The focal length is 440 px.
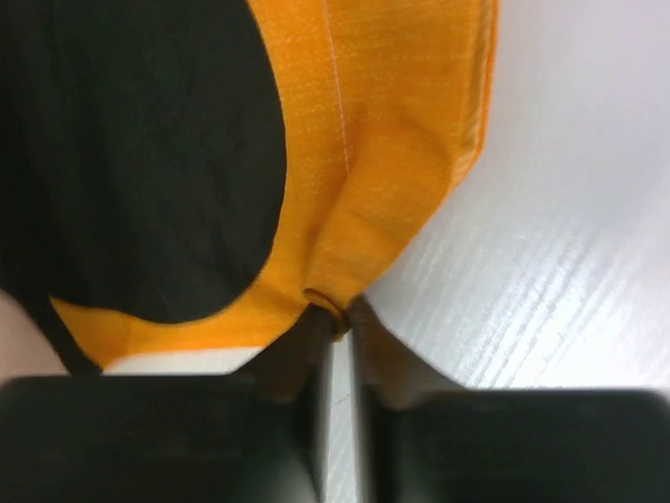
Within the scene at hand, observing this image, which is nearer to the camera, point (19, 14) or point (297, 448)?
point (297, 448)

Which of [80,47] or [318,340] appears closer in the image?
[318,340]

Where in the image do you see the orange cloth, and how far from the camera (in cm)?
[399,113], 12.2 cm

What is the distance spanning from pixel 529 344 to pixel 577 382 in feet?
0.07

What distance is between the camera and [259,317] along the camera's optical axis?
6.01 inches

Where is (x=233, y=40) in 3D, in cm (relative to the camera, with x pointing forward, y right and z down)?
(12.0, -2.8, -5.9)

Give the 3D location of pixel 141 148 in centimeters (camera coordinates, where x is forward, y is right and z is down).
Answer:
(13.4, -6.0, -3.2)

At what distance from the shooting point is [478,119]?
11.8cm

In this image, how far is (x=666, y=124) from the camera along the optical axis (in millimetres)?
117

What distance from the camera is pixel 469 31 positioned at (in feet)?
0.35

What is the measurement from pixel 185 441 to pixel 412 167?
0.342 feet

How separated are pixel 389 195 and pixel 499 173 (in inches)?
1.34

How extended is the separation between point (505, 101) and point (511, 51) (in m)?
0.01

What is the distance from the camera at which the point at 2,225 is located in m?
0.13

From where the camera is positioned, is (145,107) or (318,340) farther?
(145,107)

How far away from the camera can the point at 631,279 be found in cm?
13.0

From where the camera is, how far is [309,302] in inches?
5.28

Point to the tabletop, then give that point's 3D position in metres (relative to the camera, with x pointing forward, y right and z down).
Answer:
(577, 202), at (0.127, 0.072, -0.014)

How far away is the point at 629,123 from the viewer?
0.12 m
